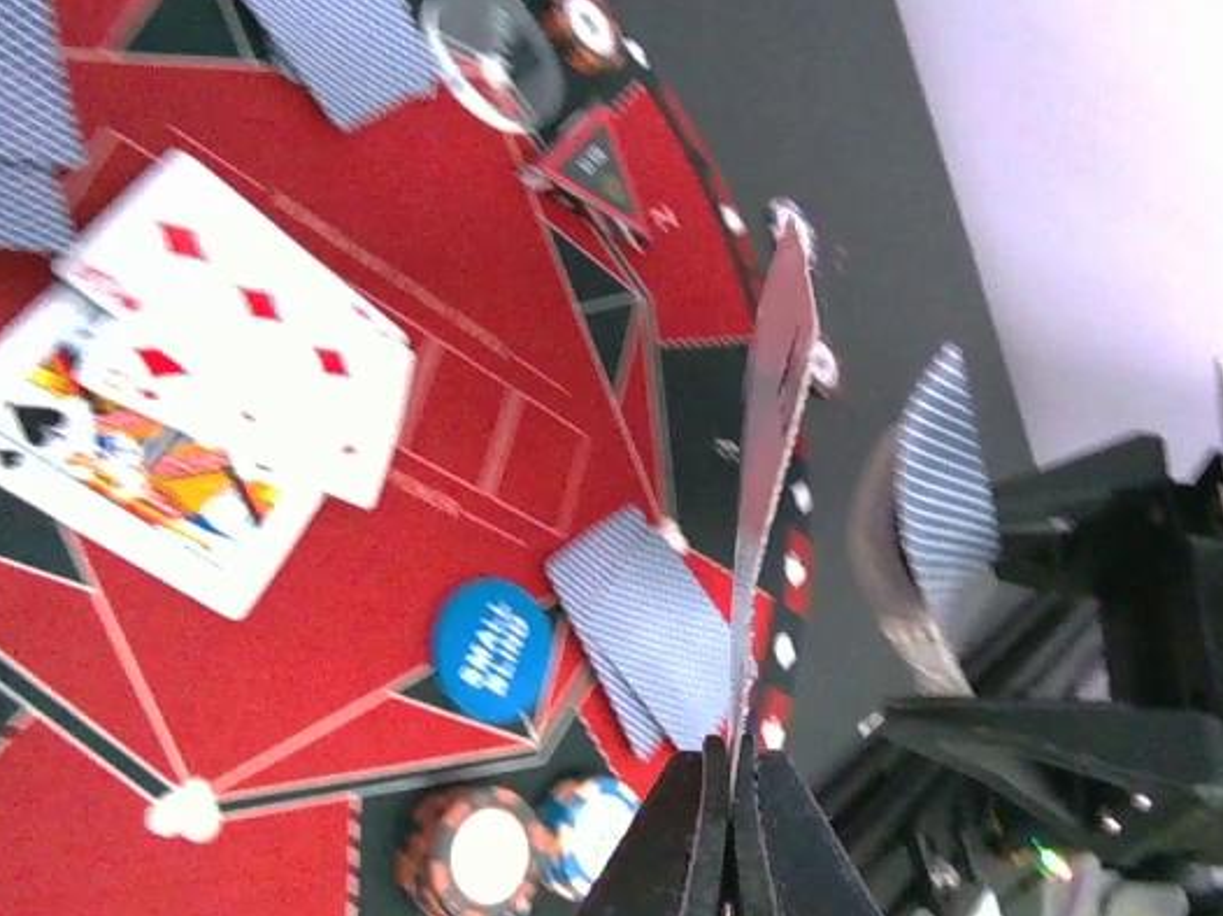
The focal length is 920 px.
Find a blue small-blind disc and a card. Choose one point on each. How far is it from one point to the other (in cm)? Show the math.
Blue small-blind disc: pixel (491, 635), depth ~ 31.2 cm
Card: pixel (205, 519), depth ~ 25.1 cm
Difference across the image ~ 7.7 cm
Depth difference = 31.2 - 25.1 = 6.1 cm
Straight-line distance = sqrt(difference across the image**2 + depth difference**2) = sqrt(7.7**2 + 6.1**2) = 9.8 cm
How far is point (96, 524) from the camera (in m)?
0.232
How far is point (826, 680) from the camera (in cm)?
46.2
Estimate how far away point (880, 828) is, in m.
0.465
